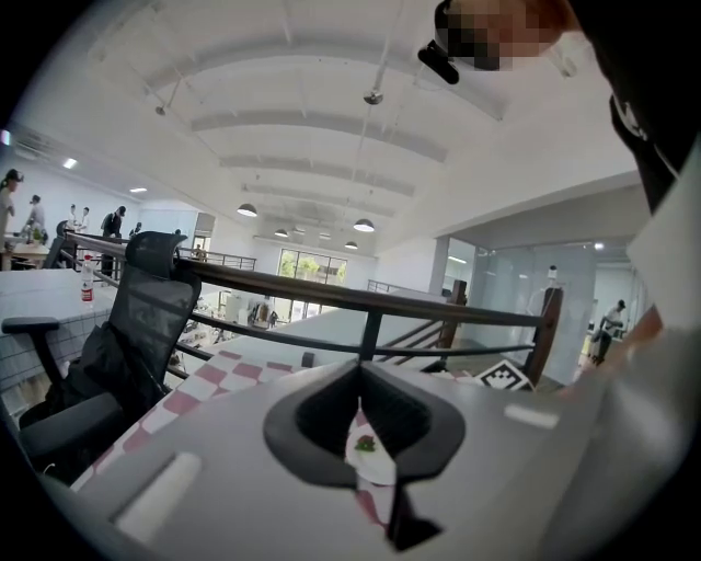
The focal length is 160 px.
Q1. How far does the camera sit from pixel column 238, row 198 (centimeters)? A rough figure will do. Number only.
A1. 410

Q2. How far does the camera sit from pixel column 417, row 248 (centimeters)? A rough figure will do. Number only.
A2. 387

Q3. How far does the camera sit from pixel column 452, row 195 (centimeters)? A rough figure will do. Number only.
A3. 249

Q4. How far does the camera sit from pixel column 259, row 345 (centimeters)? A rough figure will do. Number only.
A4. 182

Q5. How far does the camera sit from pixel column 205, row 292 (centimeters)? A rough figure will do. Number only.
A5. 443

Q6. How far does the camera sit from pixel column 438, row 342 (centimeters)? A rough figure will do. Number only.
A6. 233

